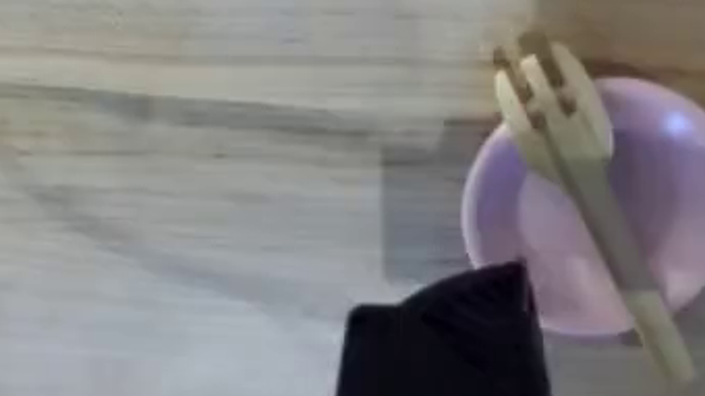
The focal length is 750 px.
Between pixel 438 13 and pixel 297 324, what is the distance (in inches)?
4.26

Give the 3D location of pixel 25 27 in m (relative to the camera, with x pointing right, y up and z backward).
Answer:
(-0.087, 0.046, -0.220)

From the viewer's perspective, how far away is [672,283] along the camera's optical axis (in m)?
0.213

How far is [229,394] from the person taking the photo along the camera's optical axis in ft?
0.857

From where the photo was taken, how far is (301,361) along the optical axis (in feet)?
0.827

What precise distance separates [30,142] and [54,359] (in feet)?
0.250

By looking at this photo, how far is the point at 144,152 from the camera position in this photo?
23.0cm

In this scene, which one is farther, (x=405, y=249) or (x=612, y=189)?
(x=405, y=249)

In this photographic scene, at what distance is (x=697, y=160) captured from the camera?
199mm

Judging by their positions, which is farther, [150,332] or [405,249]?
[150,332]

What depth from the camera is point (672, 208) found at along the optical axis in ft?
0.682

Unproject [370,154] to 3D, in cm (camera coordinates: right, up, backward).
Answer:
(0.5, 1.3, -22.1)

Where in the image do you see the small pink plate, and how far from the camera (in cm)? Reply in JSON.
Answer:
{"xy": [699, 189], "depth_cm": 20.2}

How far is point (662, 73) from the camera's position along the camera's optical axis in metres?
0.200

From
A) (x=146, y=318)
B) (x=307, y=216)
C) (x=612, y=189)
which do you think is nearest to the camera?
(x=612, y=189)

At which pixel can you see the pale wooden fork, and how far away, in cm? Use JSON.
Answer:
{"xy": [581, 168], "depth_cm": 19.6}

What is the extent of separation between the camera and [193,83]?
220mm

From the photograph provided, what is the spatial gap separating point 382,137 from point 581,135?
2.25 inches

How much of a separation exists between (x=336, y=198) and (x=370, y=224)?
1.3 cm
